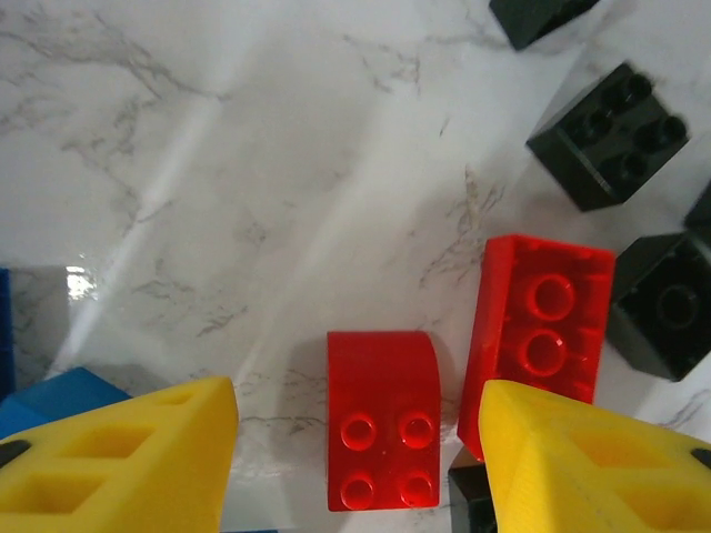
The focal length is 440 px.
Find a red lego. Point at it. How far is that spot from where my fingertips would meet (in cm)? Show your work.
Where the fingertips would meet: at (358, 400), depth ~ 9.5 cm
Red lego: at (383, 374), depth ~ 12.2 cm
Forward = object depth - fingertip depth = 12.2 - 9.5 = 2.7 cm
Right of the fingertips ~ 0.7 cm
Down from the fingertips ~ 0.1 cm
Distance = sqrt(forward**2 + right**2 + down**2) = sqrt(2.7**2 + 0.7**2 + 0.1**2) = 2.8 cm
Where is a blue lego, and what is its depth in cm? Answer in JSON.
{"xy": [78, 391], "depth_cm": 11.7}
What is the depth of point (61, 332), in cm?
13.0
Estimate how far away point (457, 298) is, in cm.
14.2
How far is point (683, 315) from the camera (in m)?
0.128
